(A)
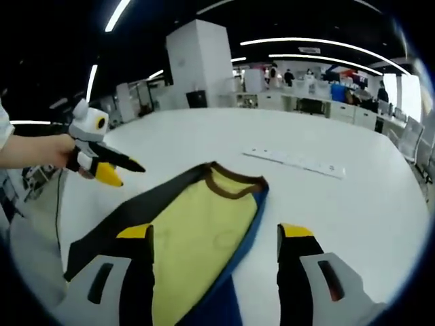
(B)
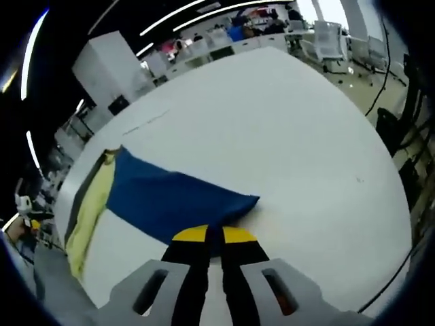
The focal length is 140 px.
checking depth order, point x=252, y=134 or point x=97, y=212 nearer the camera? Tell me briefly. It looks like point x=252, y=134 is nearer.
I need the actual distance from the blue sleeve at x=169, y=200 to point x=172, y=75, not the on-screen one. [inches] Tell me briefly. Around 97 inches.
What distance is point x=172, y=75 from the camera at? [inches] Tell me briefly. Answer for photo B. Looks like 79 inches.
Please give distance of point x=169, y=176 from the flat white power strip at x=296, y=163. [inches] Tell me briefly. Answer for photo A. Somewhere around 13 inches.
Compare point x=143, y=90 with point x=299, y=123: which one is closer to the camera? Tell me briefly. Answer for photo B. Point x=299, y=123, I think.
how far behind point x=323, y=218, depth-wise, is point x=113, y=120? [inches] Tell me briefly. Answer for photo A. My estimate is 180 inches.
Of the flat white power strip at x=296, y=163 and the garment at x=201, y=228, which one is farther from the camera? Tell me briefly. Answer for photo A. The flat white power strip is farther.
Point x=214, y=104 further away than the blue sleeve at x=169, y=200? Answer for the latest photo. yes
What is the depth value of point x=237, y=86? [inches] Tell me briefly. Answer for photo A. I'd say 93 inches.
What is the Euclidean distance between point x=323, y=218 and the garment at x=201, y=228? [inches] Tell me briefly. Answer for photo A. Close to 8 inches.
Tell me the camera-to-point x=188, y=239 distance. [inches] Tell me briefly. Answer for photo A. The depth is 8 inches.
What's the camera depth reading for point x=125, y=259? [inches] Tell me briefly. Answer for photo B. The camera is 6 inches from point x=125, y=259.
